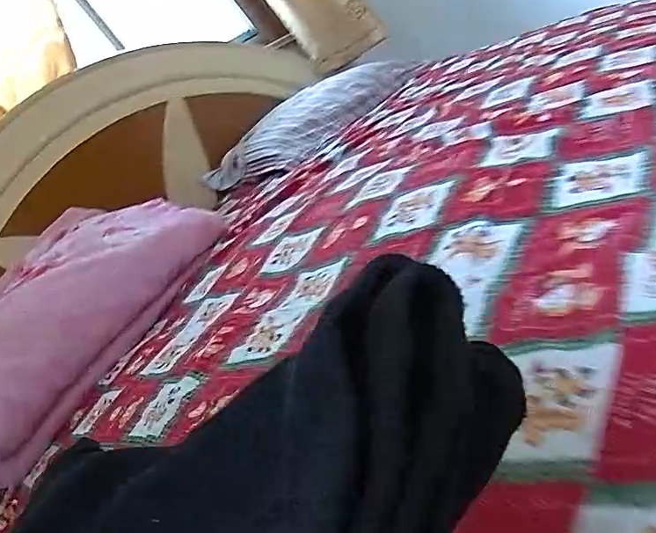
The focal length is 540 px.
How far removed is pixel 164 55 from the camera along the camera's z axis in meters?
1.41

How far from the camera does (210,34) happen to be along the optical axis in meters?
1.77

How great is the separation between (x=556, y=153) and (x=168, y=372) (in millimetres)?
472

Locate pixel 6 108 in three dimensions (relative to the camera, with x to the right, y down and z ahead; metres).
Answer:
(-0.782, -0.445, 1.143)

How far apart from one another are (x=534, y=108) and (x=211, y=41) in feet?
3.83

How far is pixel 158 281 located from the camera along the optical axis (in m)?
0.85

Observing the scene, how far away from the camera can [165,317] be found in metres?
0.83

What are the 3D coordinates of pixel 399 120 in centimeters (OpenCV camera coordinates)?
(12.9, -27.9, 99.4)

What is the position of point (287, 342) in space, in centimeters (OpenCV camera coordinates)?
(-3.6, 6.6, 47.0)

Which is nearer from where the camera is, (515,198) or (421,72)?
(515,198)

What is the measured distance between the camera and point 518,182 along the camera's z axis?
47.1 centimetres

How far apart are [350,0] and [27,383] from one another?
5.261ft

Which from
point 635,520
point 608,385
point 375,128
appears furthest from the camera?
point 375,128

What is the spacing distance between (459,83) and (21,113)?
97.8 centimetres

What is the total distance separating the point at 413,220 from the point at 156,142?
1035 mm

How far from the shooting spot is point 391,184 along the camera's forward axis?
2.149ft

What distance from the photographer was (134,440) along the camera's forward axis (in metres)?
0.49

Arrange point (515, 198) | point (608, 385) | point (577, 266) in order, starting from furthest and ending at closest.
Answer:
point (515, 198) → point (577, 266) → point (608, 385)

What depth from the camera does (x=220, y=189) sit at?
1.45 meters

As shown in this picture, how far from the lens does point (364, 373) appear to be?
4.16 inches

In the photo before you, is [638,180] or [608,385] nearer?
[608,385]

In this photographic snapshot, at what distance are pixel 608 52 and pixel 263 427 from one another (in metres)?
0.76

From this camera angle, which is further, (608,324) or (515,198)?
(515,198)
